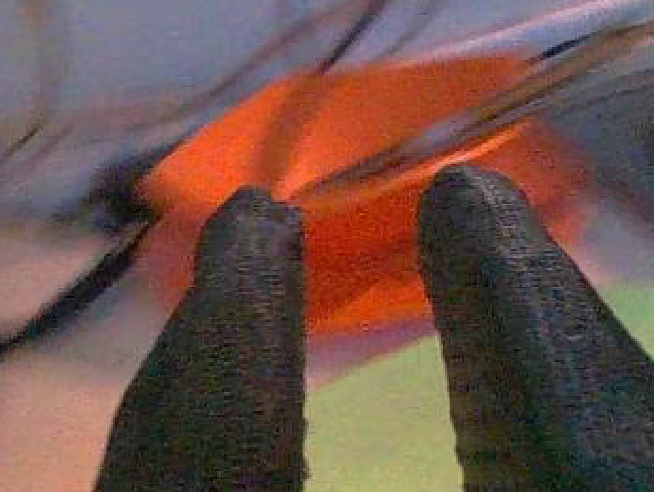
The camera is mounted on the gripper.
**Is the surface at (289, 342) less than 10 centimetres from the camera?**
Yes

**Which is at less depth: the surface at (604, 108) or the surface at (509, 376)?**
The surface at (509, 376)

**Depth reading at the surface at (538, 247) in centimetres?**
8.1 centimetres

**i need the depth for the surface at (85, 236)
Answer in centimetres.**
45.9 centimetres

**How far is the surface at (509, 376) to the surface at (23, 421) in centimetres?**
30.3 centimetres

**Say the depth of the surface at (509, 295). Answer in centimetres.**
7.5 centimetres

**What distance is the surface at (23, 421) from the camera at in centimetres?**
32.9 centimetres

**Estimate the distance that separates the surface at (289, 342) and the surface at (509, 295). Answer in centimetres.**
2.2 centimetres

